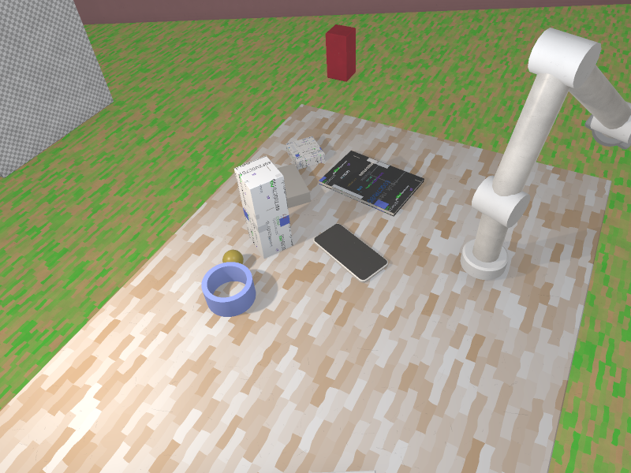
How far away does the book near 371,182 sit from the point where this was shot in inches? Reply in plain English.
Estimated at 46.3 inches.
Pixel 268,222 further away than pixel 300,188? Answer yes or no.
No.
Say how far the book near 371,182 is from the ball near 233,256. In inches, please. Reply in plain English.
It comes to 15.2 inches.
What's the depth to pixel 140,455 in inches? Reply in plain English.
I'd say 30.7 inches.
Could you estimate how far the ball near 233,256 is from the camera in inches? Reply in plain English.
39.3 inches or so.
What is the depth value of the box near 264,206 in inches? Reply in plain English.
37.3 inches or so.
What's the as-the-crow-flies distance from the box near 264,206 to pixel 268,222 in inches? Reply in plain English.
1.8 inches
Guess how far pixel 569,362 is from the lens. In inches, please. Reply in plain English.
About 33.2 inches.
